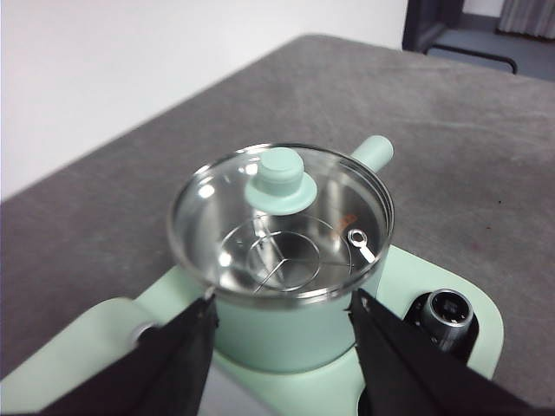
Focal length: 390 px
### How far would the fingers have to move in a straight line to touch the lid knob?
Approximately 13.8 centimetres.

